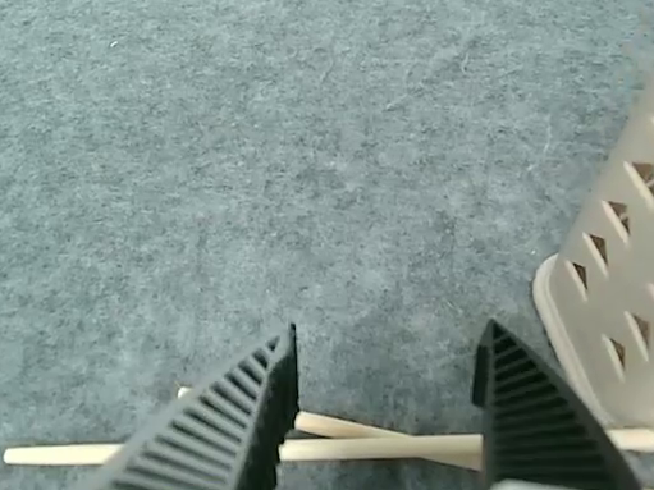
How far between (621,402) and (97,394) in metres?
0.152

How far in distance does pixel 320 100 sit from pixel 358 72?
0.021 metres

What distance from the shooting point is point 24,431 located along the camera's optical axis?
0.577 ft

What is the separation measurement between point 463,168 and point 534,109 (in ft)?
0.136

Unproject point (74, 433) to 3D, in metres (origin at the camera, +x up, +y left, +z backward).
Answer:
(-0.056, 0.075, -0.177)

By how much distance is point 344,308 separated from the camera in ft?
0.629

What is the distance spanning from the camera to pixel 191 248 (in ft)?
0.653

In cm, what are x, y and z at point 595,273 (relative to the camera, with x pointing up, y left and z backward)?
(-0.8, -7.2, -15.5)

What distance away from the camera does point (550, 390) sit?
0.102 metres

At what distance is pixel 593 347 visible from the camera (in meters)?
0.165

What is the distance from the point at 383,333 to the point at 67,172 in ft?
0.410

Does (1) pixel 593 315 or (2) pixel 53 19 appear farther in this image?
(2) pixel 53 19

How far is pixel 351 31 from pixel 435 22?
0.036 metres

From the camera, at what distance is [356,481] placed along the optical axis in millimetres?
170

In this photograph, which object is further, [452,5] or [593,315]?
[452,5]

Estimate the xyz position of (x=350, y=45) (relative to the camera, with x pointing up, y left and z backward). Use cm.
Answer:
(8.2, -0.9, -23.7)

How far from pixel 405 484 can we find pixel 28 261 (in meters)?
0.139

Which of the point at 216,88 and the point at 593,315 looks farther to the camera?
the point at 216,88

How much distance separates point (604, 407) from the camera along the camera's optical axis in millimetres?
168

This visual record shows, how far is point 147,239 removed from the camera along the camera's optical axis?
0.657ft

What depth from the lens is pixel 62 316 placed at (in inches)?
7.46
